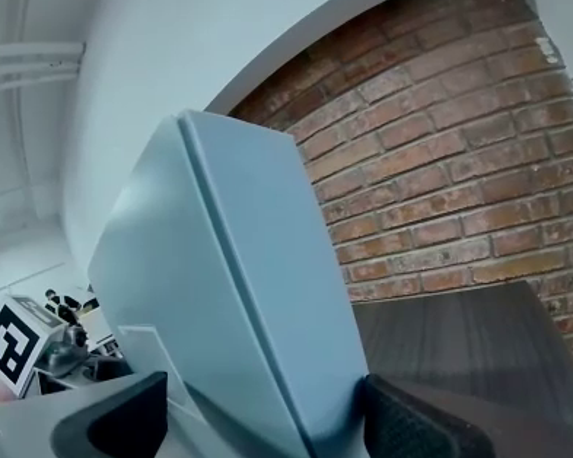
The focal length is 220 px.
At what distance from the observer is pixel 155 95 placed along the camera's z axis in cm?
67.4

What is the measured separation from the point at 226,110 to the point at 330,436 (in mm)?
743

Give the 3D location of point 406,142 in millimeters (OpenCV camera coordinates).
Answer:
(267, -201, 470)

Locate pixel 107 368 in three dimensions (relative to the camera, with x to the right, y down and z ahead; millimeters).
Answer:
(-203, 150, 170)

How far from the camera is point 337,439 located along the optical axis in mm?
53

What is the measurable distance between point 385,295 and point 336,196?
0.296 metres

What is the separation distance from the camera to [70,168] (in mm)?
1646

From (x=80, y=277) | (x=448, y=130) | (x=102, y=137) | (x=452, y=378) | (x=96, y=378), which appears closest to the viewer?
(x=96, y=378)

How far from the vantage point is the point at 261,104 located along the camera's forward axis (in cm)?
63.6

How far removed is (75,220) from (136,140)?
227.4cm

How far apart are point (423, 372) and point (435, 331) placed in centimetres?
11.1

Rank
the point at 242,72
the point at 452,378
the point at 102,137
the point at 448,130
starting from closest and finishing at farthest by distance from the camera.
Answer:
the point at 452,378, the point at 448,130, the point at 242,72, the point at 102,137

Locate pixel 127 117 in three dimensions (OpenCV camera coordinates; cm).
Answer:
(-67.6, -52.2, 80.9)

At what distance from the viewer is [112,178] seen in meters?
1.027

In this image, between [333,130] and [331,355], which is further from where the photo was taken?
[333,130]

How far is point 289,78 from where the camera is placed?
1.881 ft

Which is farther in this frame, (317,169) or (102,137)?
(102,137)

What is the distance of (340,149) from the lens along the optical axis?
1.814 feet

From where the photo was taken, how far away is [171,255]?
0.199 feet

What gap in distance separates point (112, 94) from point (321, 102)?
3.399 ft

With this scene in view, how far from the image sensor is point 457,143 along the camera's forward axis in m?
0.413

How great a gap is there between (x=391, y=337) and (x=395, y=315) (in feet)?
0.271

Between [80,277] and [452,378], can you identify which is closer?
[452,378]
